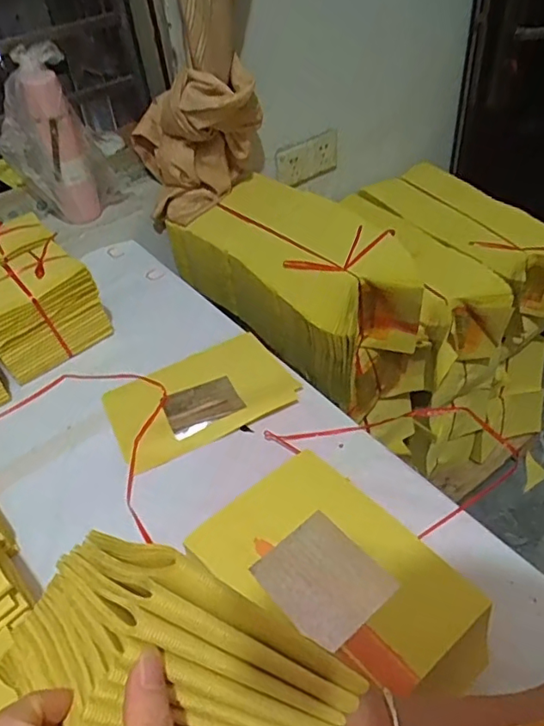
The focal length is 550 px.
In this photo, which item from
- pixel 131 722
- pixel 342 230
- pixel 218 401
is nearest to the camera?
pixel 131 722

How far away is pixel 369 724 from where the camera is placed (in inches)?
12.96

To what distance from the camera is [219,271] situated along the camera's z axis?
108.1cm

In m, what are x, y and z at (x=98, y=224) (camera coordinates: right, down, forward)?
(-0.339, -0.269, 1.092)

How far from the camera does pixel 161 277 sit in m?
0.987

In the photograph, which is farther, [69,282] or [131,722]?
[69,282]

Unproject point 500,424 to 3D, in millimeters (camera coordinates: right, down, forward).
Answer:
(664, 179, 1585)

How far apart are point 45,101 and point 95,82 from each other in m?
1.252

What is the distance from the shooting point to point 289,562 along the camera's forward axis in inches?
19.34

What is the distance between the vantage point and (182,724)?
0.263 metres

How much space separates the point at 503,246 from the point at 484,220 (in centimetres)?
8.9

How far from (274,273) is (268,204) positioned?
0.742ft

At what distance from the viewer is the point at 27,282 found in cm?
77.7

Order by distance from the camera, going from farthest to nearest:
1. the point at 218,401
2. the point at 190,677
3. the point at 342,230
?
the point at 342,230, the point at 218,401, the point at 190,677

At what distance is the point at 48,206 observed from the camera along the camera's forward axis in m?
1.058

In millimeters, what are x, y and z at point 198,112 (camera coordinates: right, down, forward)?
(-125, -428, 960)

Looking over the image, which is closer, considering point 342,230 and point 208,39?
point 208,39

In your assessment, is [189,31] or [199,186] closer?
[189,31]

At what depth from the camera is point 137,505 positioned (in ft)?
2.117

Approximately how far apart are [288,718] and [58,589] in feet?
0.490

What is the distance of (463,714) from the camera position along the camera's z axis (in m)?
0.337

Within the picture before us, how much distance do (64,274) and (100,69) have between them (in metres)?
1.439

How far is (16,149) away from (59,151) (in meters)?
0.071
